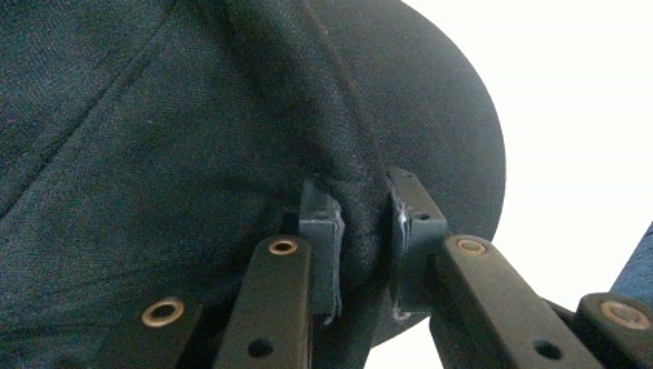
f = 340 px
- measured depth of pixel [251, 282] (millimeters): 63
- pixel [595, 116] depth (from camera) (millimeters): 185
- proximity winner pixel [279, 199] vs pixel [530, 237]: pixel [279, 199]
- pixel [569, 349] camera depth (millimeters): 48
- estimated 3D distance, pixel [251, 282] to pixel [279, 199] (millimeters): 69
